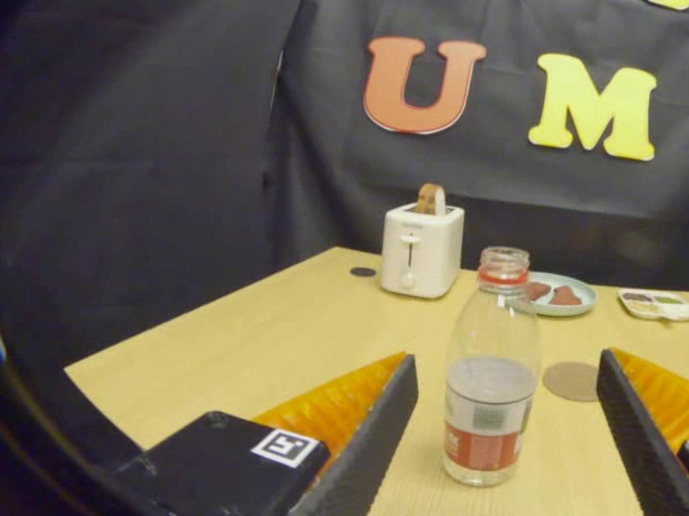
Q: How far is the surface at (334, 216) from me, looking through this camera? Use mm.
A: 1025 mm.
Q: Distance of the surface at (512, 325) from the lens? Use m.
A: 0.203 m, roughly.
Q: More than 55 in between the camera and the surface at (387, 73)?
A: no
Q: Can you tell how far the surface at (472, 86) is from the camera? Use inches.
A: The depth is 32.1 in.
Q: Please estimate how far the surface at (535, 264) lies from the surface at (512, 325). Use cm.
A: Somewhere around 73.2 cm.
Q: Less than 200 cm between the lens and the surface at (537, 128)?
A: yes
